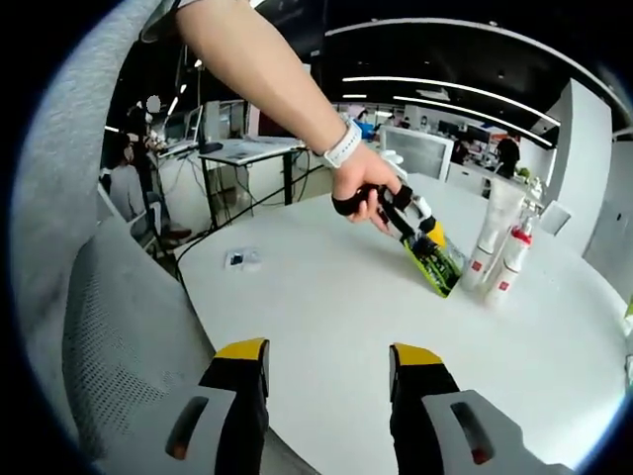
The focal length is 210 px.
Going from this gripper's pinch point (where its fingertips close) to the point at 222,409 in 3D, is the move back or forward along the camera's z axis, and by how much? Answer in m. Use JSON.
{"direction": "back", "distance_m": 0.081}

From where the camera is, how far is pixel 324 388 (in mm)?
173

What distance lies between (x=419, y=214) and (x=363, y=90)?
5606 millimetres

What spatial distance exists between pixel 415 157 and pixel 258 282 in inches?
45.32

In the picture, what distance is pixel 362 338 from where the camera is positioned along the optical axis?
226 mm

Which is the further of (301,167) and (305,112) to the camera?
(301,167)

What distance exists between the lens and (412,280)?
0.314 metres

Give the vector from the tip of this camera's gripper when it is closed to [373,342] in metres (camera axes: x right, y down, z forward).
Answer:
(0.039, 0.054, 0.093)

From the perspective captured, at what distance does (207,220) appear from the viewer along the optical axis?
1.536m

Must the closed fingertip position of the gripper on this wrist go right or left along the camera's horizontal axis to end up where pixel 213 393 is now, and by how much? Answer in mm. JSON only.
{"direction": "left", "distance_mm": 54}

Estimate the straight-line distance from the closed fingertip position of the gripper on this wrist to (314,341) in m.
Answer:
0.108

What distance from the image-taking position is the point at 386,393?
168 millimetres

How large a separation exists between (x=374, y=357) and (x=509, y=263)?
23.0 centimetres

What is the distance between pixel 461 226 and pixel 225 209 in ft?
6.862

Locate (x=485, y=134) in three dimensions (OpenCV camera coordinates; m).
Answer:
(3.419, -2.509, 3.133)

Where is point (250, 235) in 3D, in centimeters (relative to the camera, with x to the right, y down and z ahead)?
(-15.8, -2.6, 39.8)

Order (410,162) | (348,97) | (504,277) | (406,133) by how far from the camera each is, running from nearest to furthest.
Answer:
(504,277) < (406,133) < (410,162) < (348,97)

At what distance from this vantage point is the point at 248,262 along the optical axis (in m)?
0.326

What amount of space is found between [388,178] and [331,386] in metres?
0.266

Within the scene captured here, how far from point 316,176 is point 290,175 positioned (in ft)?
8.702

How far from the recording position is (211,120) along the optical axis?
381.0 centimetres

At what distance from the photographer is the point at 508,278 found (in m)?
0.219

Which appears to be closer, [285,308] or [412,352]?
[412,352]

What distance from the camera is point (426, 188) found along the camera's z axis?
0.785 meters

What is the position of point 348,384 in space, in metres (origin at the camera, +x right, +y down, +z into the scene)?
(0.019, 0.137, 0.178)

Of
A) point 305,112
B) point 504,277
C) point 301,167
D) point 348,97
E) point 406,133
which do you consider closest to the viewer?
point 305,112
